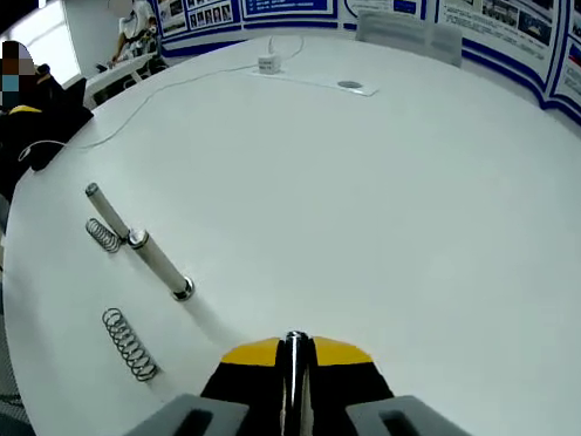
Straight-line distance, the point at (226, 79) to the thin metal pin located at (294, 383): 51.9 centimetres.
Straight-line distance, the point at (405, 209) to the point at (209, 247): 14.9 centimetres.
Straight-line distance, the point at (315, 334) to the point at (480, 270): 12.5 centimetres.
